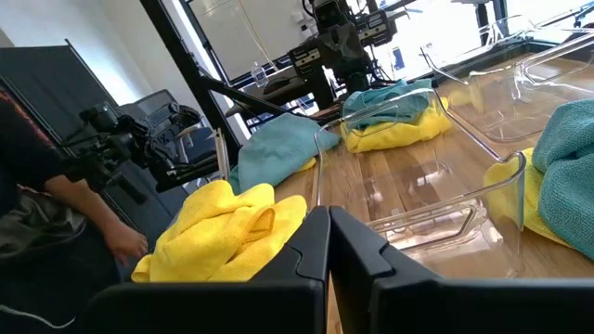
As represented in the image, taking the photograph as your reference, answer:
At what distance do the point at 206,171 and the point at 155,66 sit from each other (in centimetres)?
274.8

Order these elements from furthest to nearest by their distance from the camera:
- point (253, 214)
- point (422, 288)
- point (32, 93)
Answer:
point (32, 93) > point (253, 214) > point (422, 288)

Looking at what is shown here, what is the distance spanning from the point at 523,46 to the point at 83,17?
3.241 meters

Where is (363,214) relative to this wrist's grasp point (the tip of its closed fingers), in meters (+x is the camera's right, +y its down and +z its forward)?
(0.070, 0.045, 0.292)

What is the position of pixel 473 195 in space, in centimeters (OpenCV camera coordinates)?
(11.3, 1.9, 19.8)

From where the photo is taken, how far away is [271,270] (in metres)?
0.062

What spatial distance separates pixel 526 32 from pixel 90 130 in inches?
42.32

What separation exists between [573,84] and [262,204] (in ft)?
1.653

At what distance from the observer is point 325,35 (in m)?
0.516

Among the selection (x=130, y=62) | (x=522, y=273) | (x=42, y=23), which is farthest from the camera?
(x=130, y=62)

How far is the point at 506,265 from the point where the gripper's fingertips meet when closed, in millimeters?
231

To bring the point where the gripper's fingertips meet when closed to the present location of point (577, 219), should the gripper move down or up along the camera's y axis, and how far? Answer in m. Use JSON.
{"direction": "down", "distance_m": 0.023}

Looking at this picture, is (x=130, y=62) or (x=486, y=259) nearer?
(x=486, y=259)

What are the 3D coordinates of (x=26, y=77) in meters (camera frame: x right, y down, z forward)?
(-0.971, -0.316, 1.045)

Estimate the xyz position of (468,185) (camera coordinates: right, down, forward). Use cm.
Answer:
(20.3, 2.2, 36.6)

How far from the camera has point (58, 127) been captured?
104.9cm

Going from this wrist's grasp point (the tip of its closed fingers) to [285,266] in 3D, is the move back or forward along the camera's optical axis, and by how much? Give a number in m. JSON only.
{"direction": "back", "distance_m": 0.046}

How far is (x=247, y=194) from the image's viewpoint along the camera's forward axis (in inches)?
15.97

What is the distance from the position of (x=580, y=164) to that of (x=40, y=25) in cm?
306.9

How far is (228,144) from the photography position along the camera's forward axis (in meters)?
0.804

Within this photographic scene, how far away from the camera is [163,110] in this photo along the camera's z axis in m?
1.018

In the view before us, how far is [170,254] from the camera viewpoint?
33.4 centimetres

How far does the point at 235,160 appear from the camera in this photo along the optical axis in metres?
0.810

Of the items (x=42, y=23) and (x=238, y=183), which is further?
(x=42, y=23)

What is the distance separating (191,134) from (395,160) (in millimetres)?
810

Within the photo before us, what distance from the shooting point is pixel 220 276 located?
0.323 metres

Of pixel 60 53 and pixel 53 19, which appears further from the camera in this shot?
pixel 53 19
